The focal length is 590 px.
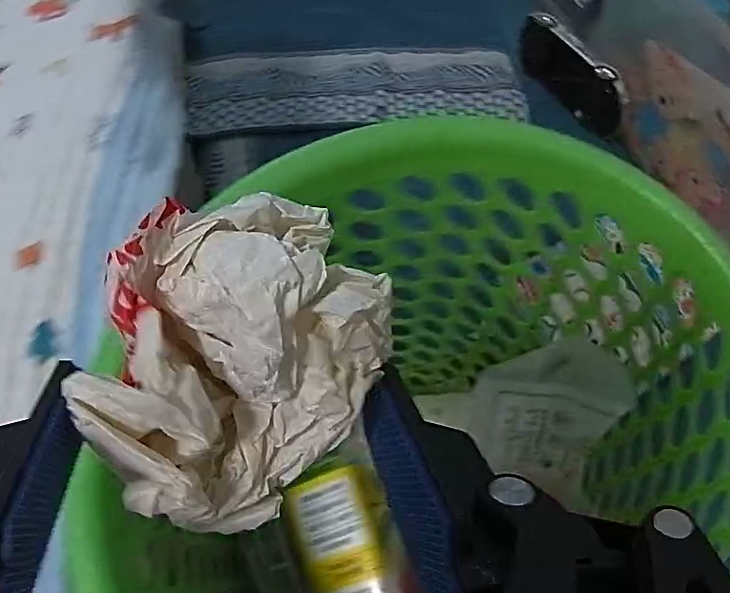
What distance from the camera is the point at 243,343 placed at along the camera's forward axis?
92 mm

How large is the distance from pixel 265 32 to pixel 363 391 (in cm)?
79.6

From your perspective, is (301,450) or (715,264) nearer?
(301,450)

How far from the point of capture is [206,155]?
65.0 cm

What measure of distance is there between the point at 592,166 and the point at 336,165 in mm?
108

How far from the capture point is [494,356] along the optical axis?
35.2 cm

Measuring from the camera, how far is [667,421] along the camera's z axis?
0.834 feet

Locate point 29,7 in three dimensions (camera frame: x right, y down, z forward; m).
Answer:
(-0.221, -0.195, 0.315)

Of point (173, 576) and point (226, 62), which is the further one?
point (226, 62)

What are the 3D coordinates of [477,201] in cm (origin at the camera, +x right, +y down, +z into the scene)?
(5.2, -4.1, 26.0)

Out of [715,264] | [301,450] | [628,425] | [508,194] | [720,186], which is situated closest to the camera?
[301,450]

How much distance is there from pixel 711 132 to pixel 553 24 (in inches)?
10.58

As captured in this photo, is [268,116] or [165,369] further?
[268,116]

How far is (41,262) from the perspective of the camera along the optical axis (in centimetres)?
20.7

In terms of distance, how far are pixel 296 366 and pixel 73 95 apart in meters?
0.242

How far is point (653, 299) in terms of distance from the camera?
24.6 centimetres

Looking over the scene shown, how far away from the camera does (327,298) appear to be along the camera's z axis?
0.336 feet

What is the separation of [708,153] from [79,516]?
0.593m

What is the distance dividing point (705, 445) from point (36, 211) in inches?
12.31

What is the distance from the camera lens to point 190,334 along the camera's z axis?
0.311 feet

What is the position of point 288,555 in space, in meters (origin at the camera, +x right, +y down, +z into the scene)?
(-0.031, 0.124, 0.262)

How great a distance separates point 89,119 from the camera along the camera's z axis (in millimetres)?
252

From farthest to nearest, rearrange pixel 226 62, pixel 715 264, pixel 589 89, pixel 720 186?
pixel 226 62 > pixel 589 89 > pixel 720 186 > pixel 715 264
